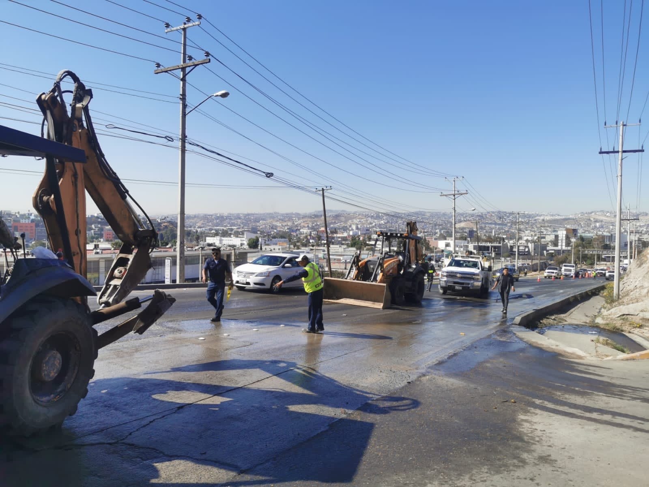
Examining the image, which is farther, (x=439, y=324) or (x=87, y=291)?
(x=439, y=324)

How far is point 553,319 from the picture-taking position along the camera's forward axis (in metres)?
17.9

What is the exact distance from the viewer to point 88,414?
550cm

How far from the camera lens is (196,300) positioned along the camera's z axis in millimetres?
16359

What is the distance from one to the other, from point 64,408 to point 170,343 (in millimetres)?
4602

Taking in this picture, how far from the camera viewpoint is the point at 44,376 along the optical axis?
465 cm

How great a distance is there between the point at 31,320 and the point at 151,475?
5.54 ft

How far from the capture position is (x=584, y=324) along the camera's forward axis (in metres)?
16.7

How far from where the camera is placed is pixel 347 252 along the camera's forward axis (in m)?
60.5

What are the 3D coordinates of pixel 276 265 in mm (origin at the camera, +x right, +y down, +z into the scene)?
(-1985, 889, 20922)

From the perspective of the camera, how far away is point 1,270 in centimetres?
523

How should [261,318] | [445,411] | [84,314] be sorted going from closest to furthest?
[84,314] < [445,411] < [261,318]

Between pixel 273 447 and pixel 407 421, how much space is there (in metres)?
1.71

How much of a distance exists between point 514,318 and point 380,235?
19.1 ft

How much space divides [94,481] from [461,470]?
309cm

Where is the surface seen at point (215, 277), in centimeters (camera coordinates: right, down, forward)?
(-258, 81, 1215)

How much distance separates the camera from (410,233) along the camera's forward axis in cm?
2164

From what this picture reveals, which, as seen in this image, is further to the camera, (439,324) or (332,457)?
(439,324)

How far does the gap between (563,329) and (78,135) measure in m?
13.9

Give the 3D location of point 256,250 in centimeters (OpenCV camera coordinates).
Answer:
(-799, 83, 6006)

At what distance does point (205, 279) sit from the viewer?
13.1 m

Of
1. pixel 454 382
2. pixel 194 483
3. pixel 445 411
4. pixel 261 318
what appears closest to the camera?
pixel 194 483

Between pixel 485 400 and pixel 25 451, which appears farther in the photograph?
pixel 485 400
